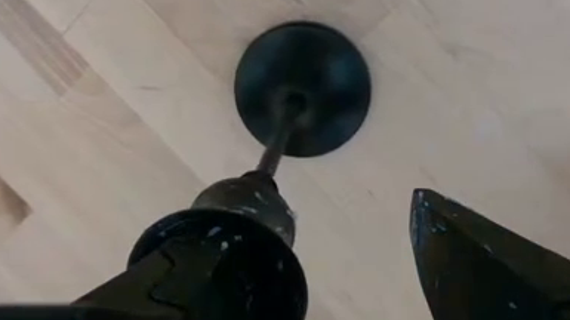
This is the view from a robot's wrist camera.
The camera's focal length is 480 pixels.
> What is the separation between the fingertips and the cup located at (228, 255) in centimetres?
approx 3.8 centimeters
